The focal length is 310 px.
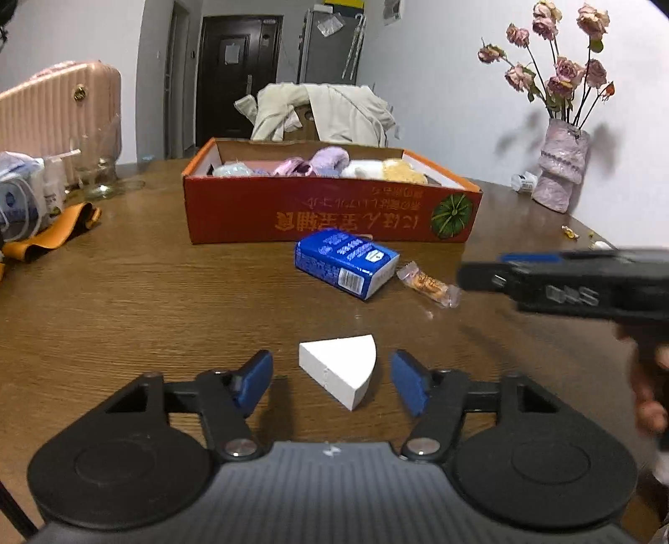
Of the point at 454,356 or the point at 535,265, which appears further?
the point at 454,356

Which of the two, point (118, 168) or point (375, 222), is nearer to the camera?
point (375, 222)

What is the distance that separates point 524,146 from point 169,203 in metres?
1.03

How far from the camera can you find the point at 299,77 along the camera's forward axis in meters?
2.51

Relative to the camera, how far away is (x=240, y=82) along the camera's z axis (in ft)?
12.15

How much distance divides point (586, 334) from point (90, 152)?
0.73m

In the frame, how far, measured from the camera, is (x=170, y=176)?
481 mm

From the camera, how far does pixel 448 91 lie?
122.0 centimetres

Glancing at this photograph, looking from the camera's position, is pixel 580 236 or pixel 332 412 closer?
pixel 332 412

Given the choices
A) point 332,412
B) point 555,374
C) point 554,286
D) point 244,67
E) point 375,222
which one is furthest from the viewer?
point 244,67

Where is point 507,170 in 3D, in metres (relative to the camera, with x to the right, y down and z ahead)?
(0.614, -0.384, 0.935)

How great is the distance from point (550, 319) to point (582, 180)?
674 millimetres

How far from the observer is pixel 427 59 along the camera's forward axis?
1.35m

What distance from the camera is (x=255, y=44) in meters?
3.42

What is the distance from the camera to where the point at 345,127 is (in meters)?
1.08

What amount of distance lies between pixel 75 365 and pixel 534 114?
46.62 inches

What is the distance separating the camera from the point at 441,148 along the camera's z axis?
1.36 m

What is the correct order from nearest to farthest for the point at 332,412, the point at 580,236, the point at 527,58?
the point at 332,412 → the point at 580,236 → the point at 527,58

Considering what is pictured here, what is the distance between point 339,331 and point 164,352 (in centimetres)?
11.9

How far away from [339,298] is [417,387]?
14.4cm

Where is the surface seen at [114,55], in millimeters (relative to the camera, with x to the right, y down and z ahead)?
(-1815, -1855, 1579)

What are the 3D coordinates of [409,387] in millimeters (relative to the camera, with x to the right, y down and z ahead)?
(29, 42, 114)

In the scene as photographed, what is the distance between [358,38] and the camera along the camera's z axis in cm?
231.5
